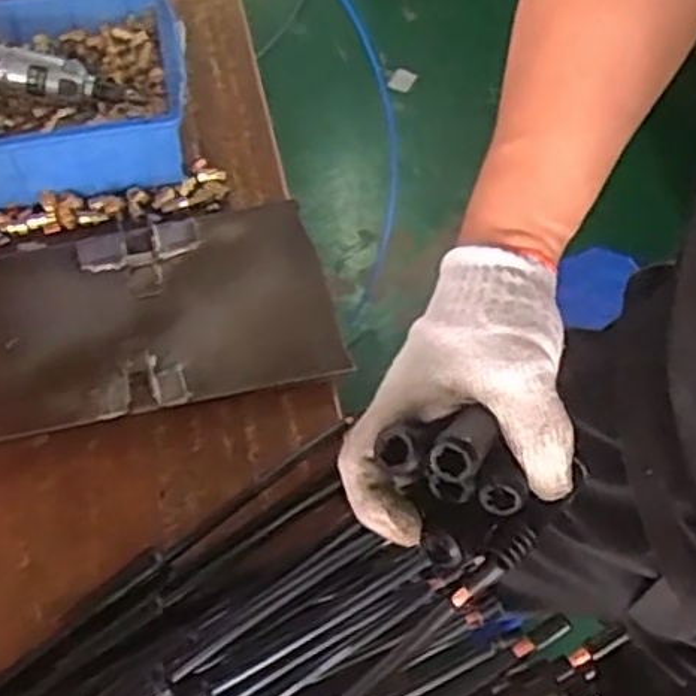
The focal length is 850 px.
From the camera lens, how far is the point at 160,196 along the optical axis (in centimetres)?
76.0

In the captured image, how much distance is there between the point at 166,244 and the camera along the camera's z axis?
0.72 m

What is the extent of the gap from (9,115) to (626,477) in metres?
0.63

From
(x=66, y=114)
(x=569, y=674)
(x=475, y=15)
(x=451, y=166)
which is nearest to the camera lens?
(x=569, y=674)

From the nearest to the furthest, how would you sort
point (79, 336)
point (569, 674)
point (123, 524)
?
point (569, 674) → point (123, 524) → point (79, 336)

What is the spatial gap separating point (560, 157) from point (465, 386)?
0.13 meters

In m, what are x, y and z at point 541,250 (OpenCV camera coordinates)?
(0.096, -0.049, 0.430)

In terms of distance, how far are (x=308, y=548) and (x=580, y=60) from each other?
1.150 feet

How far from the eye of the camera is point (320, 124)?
201.5cm

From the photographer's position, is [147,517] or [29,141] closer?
[147,517]

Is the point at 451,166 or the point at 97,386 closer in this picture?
the point at 97,386

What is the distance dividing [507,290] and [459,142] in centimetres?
158.3

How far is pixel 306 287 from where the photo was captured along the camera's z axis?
28.50 inches

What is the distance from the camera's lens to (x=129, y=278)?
69.6 cm

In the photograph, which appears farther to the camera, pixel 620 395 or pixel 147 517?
pixel 147 517

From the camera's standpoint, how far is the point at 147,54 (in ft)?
2.60

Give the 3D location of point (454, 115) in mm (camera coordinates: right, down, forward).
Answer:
(240, -526, 1925)

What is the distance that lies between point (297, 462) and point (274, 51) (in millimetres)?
1651

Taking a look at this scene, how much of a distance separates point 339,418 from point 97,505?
0.19 m

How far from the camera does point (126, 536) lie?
60.7 centimetres

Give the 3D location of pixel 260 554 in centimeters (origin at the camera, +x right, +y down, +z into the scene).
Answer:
(-5.9, 13.9, 57.6)

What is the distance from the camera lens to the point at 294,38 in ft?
6.82

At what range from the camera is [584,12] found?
414mm
